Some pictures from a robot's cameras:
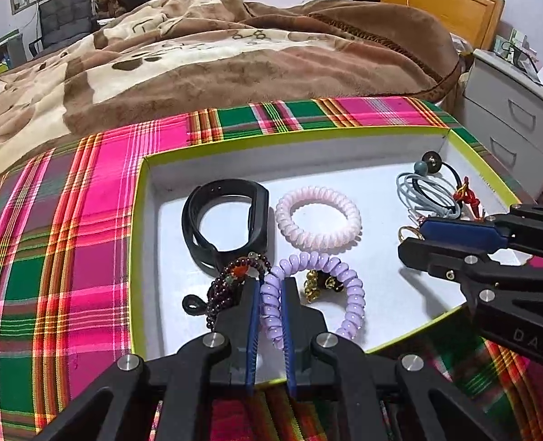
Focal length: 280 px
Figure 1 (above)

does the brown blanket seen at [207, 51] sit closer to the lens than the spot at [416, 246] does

No

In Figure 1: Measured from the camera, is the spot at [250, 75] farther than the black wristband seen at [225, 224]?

Yes

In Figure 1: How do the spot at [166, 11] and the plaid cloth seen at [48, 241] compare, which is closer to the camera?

The plaid cloth seen at [48, 241]

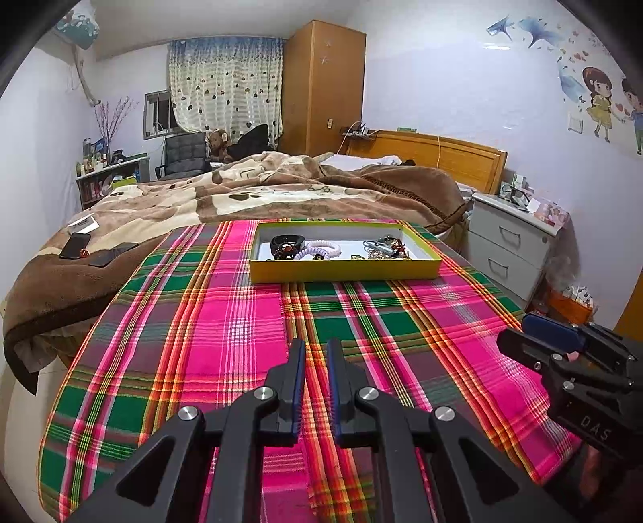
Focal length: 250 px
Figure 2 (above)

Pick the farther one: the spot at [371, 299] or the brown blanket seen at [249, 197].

The brown blanket seen at [249, 197]

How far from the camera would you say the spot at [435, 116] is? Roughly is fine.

1283 mm

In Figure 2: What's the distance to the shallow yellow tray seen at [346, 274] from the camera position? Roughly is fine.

331 mm

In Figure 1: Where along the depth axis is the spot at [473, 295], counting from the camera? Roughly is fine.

89 mm

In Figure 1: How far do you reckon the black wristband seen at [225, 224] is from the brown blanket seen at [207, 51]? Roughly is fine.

584 mm

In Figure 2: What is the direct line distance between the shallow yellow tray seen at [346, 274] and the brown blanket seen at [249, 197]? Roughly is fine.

691 mm

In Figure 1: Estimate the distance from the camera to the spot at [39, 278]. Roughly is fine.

142 mm

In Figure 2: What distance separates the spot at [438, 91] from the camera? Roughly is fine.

1180 mm

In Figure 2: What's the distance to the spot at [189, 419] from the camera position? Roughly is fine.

60 mm

